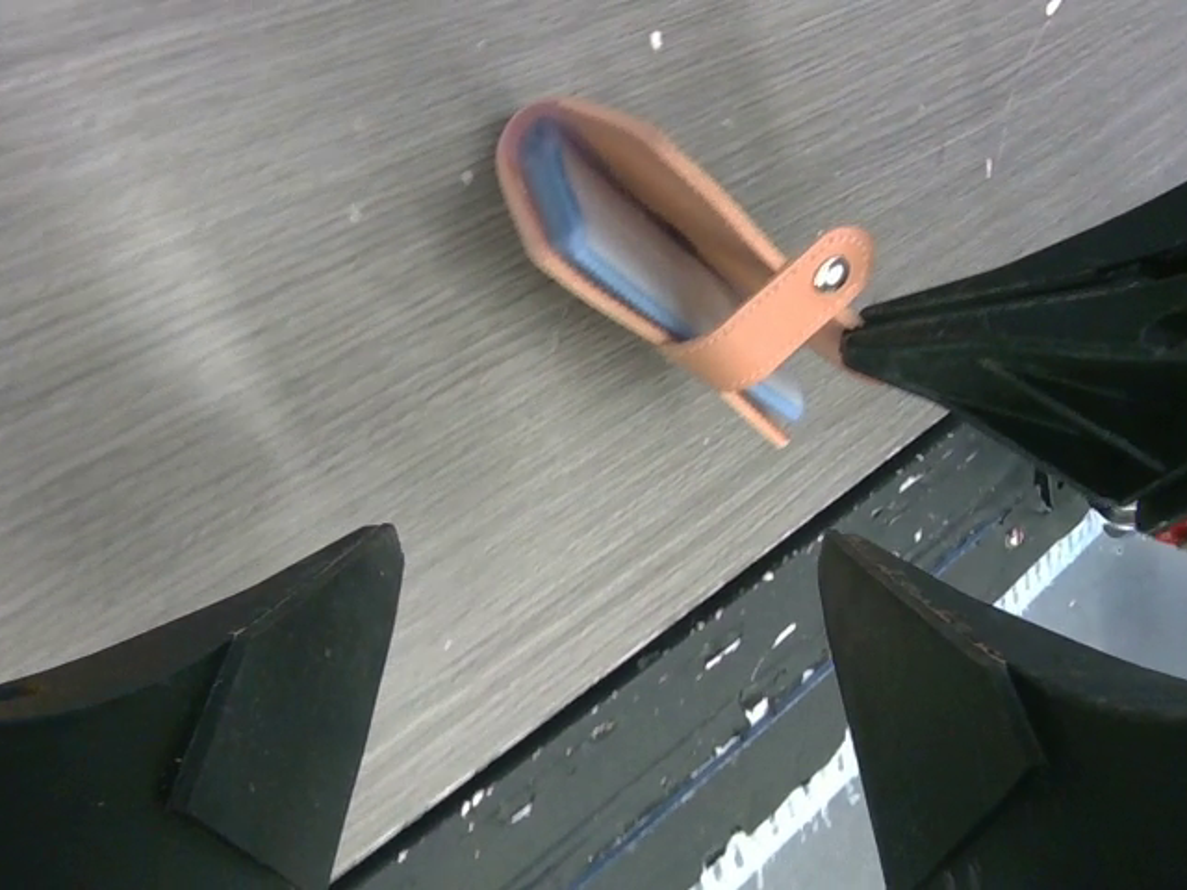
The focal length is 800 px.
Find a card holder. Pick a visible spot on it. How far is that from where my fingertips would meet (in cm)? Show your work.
Where the fingertips would meet: at (603, 546), depth ≈ 14.9 cm
Card holder: at (787, 314), depth ≈ 19.6 cm
Ahead = object depth - fingertip depth = 19.6 - 14.9 = 4.7 cm
Right of the fingertips ≈ 4.4 cm
Down from the fingertips ≈ -5.1 cm
Total distance = √(ahead² + right² + down²) = √(4.7² + 4.4² + (-5.1)²) = 8.2 cm
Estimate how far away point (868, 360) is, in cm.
21.1
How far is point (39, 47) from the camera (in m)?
0.172
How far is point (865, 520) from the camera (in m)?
0.354
